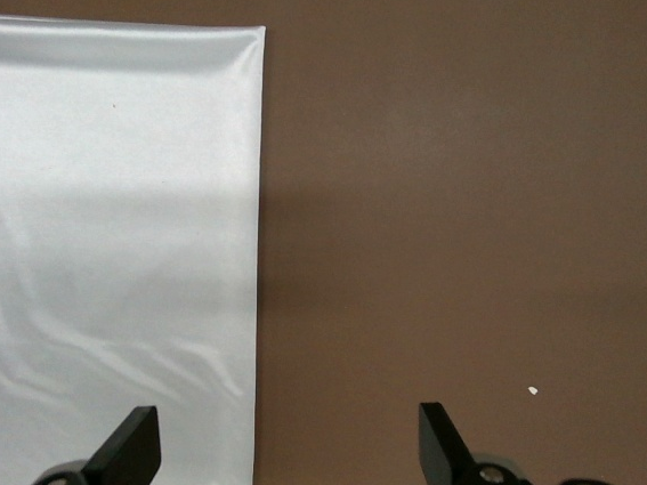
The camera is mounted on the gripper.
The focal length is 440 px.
Operator: Compute the depth of the spot at (x=474, y=104) in camera coordinates. In inches, please.
Robot: The z-distance from the camera to the spot at (x=474, y=104) is 17.0 in.
Operator: What's the spatial distance between the spot at (x=177, y=421) and the spot at (x=73, y=293), in inches?
Robot: From the spot at (x=177, y=421) to the spot at (x=73, y=293) it is 7.2 in.
Operator: How far is the spot at (x=474, y=104) from the spot at (x=637, y=86), in inches?
Robot: Between the spot at (x=474, y=104) and the spot at (x=637, y=86), the distance is 6.1 in.
